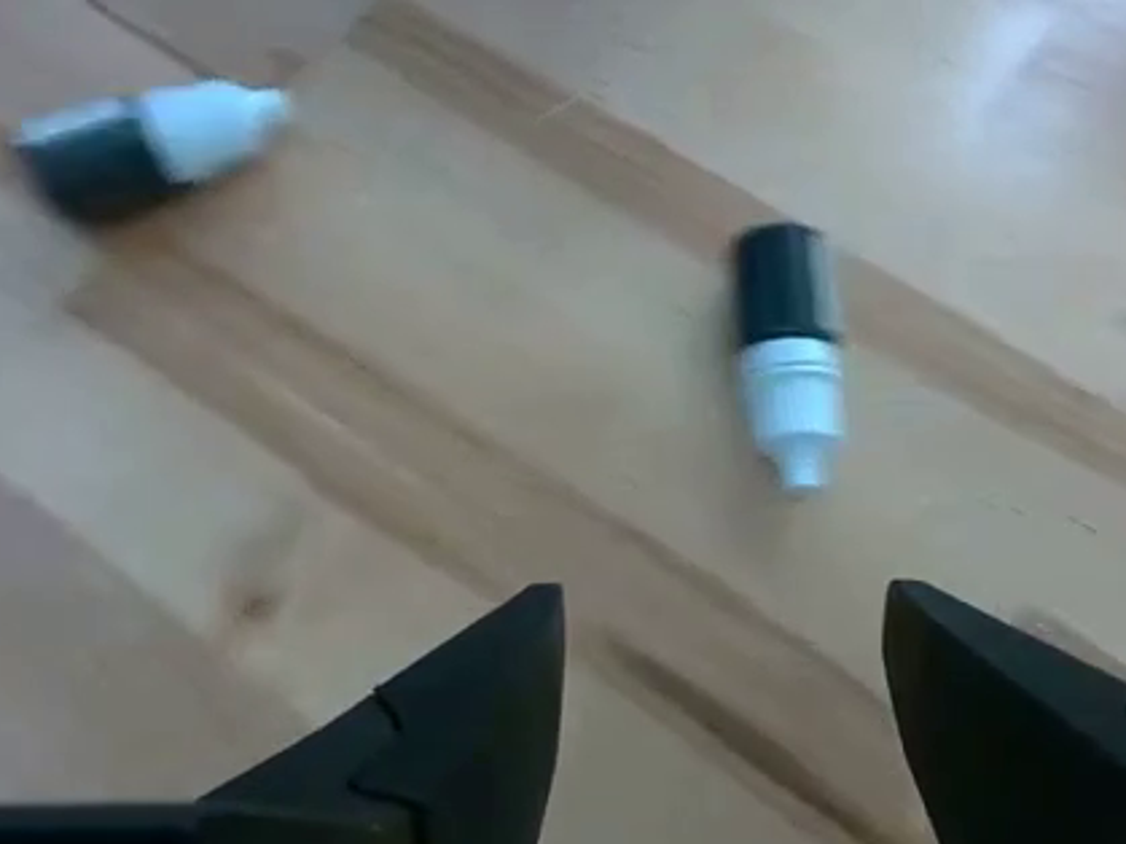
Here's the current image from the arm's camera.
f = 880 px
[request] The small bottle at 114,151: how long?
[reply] Maybe 48 millimetres.
